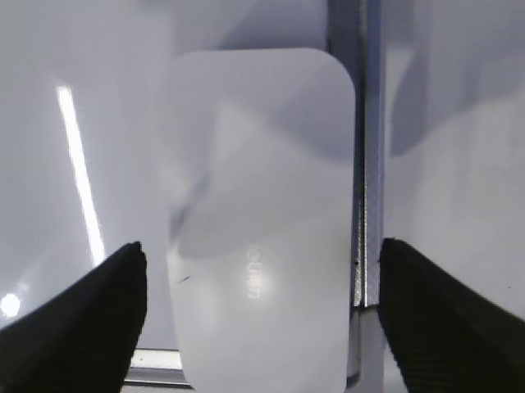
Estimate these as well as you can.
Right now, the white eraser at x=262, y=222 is 3.9 cm from the gripper tips.
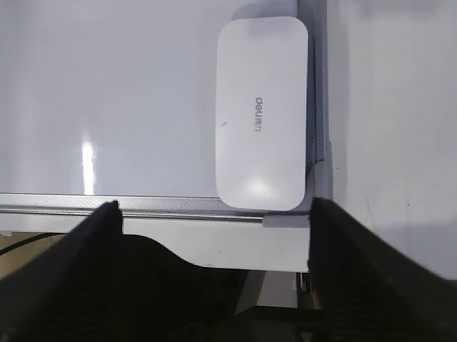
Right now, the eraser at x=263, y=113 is 17.0 cm from the gripper tips.
